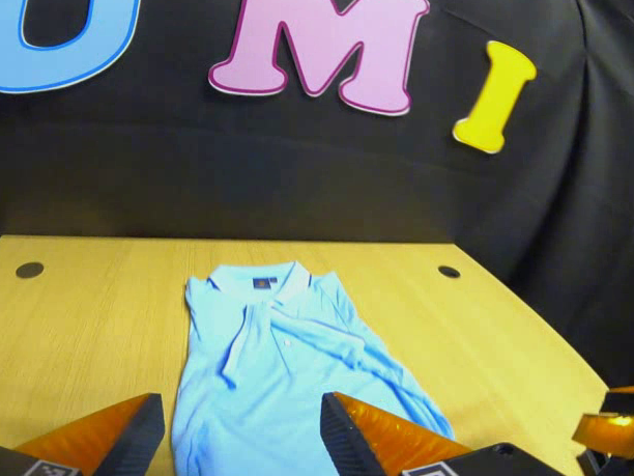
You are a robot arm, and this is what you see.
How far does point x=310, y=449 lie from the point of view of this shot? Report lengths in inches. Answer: Roughly 10.3 in from the viewpoint.
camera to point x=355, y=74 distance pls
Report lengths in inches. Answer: Roughly 18.8 in from the viewpoint.
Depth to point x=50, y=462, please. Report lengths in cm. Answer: 5.0 cm.
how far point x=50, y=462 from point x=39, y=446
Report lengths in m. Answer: Somewhere around 0.012 m.
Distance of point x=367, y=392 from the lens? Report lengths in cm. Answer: About 34.3 cm from the camera.
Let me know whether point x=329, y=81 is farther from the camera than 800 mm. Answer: Nope.
